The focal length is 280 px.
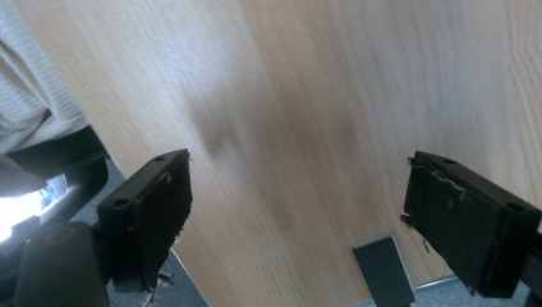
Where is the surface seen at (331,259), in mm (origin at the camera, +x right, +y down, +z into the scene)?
(33, 57, 150)

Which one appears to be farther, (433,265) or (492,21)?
(433,265)

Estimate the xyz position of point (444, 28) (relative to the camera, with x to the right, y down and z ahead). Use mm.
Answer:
(70, -50, 111)

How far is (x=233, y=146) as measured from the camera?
129 mm

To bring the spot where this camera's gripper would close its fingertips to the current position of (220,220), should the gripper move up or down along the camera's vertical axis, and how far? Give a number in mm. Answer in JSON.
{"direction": "down", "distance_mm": 28}

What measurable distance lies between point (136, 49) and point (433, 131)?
135 mm

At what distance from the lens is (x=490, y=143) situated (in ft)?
0.42

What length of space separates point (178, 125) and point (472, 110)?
13.2cm

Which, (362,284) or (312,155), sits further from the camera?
(362,284)

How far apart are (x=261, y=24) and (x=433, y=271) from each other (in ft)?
0.51

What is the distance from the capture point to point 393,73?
11.7 centimetres

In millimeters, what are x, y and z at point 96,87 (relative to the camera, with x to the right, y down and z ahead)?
(-76, -28, 120)

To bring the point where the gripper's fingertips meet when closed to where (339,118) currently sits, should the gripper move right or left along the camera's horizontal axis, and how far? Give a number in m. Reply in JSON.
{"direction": "right", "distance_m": 0.022}

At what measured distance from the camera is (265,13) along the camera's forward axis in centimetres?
11.0

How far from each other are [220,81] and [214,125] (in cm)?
2.0

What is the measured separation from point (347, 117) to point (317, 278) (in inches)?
3.60

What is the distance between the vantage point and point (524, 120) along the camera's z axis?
0.407 feet

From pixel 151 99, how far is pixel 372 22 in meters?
0.10

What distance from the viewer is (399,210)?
0.14m

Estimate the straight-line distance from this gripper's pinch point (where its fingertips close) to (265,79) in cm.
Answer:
4.0

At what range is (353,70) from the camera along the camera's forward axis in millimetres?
117

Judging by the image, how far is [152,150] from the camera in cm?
13.0

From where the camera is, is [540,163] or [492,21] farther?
[540,163]

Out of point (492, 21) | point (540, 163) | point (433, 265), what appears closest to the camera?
point (492, 21)

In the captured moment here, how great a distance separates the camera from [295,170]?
0.436ft

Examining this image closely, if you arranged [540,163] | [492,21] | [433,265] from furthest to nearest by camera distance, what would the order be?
[433,265] → [540,163] → [492,21]

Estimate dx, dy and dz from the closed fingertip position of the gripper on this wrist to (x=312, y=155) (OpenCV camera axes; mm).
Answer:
(11, -6, 18)
